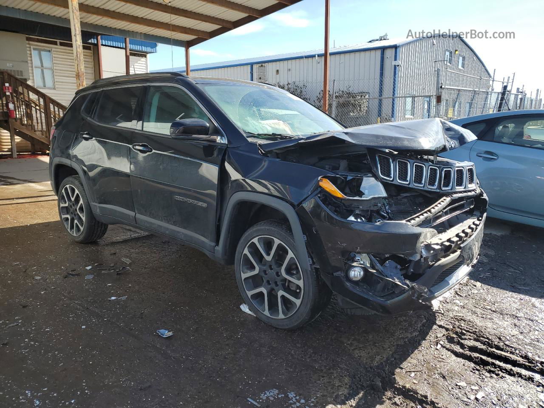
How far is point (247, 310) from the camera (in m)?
3.322
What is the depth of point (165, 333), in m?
2.982
